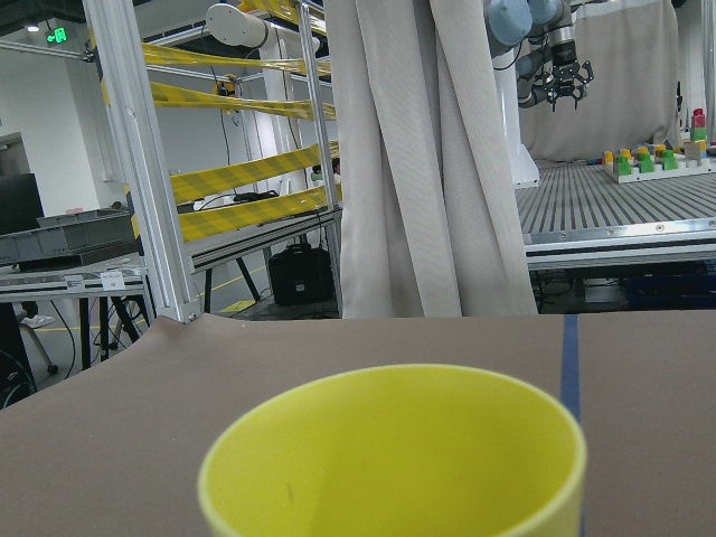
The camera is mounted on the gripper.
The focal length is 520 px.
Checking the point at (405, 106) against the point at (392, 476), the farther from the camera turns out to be the point at (405, 106).
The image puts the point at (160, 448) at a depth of 30.5cm.
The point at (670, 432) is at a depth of 24.5cm.
